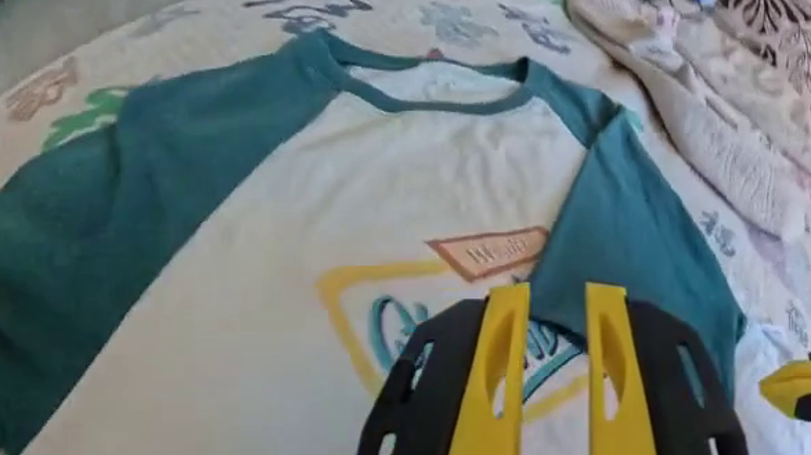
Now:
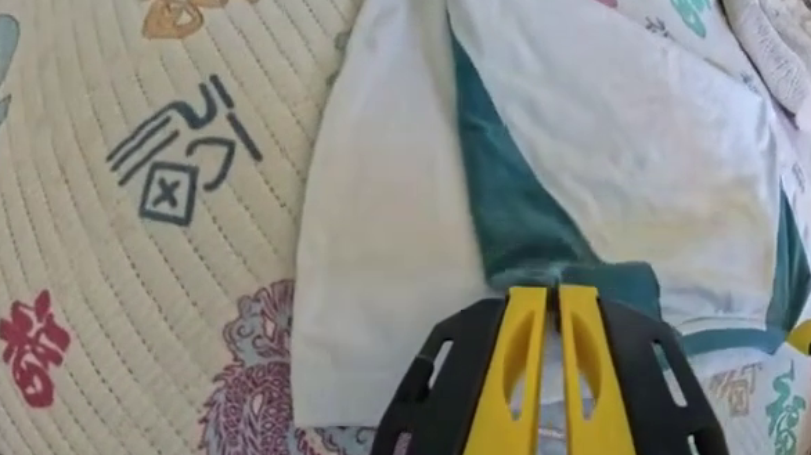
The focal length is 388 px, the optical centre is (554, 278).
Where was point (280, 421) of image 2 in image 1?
out of view
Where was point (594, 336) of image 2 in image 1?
moved
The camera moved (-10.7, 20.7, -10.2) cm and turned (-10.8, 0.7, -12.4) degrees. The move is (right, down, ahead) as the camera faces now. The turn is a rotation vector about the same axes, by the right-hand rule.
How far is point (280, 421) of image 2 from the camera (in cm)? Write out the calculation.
Same point in image 1: out of view, so can't triangulate
Depth by eye ≈ 12.9 cm
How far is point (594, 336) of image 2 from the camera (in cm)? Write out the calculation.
Same point in image 1: it moved, so can't triangulate
Depth by eye ≈ 9.9 cm
